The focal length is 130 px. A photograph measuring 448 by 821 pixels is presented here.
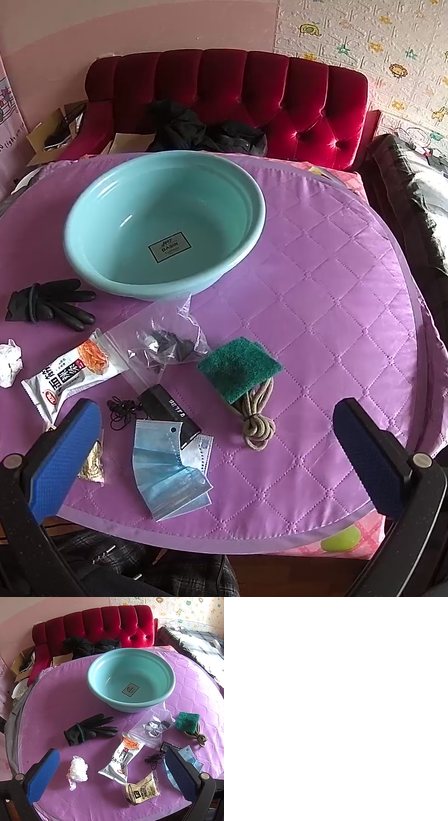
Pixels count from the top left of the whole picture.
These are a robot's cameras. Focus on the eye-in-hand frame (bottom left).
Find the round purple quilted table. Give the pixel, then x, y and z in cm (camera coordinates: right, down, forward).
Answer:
[64, 702], at (-17.1, -2.4, 43.3)

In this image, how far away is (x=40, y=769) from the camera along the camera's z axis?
0.075 metres

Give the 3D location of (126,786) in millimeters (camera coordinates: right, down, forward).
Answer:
(33, 177, 251)

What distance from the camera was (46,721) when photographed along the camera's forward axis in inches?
15.52

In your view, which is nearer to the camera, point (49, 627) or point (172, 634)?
point (49, 627)

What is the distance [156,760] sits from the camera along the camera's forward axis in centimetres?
30.1

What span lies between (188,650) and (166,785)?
118.1 cm

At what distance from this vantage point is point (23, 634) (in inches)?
37.61

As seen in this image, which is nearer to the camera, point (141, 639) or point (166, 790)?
point (166, 790)

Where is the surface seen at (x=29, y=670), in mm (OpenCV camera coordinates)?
(-783, -379, 989)

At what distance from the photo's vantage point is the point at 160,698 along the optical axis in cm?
29.7

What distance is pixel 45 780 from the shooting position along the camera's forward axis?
0.079 metres

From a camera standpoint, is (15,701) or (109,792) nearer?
(109,792)

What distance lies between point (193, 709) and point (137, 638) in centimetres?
106.8

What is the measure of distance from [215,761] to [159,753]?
0.197 meters

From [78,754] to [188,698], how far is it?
0.412 m

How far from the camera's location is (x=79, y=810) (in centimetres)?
24.2

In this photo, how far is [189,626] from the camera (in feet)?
3.952
